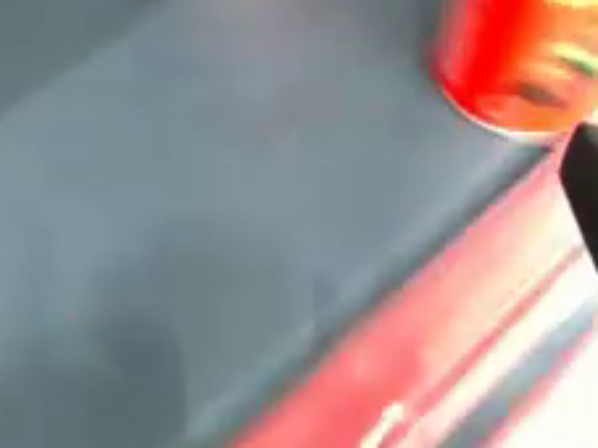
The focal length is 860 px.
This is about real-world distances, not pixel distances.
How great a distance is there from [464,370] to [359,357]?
35 mm

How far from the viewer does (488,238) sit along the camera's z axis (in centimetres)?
28.9

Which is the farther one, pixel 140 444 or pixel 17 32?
pixel 17 32

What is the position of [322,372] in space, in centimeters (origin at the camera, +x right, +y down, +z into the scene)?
(0.6, 4.4, 26.0)

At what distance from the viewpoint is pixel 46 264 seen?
27.4 centimetres

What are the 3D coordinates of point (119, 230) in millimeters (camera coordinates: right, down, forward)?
(-60, 3, 281)

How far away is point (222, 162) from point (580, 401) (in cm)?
13.7

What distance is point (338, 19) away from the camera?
33.4 cm

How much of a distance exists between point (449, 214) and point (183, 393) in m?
0.104

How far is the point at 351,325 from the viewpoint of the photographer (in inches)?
10.51

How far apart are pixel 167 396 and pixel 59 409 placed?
0.106 ft

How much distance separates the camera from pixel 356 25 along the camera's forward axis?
13.09 inches

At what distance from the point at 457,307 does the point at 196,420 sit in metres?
0.090

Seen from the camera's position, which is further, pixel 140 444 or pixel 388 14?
pixel 388 14

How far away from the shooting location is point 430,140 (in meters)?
0.303

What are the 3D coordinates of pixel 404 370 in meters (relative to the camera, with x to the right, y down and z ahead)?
(0.031, 0.045, 0.271)

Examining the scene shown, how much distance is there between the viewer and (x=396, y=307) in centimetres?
27.3

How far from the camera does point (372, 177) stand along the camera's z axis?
0.967ft

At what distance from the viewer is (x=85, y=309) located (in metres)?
0.266

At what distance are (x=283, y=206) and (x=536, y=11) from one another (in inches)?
3.85
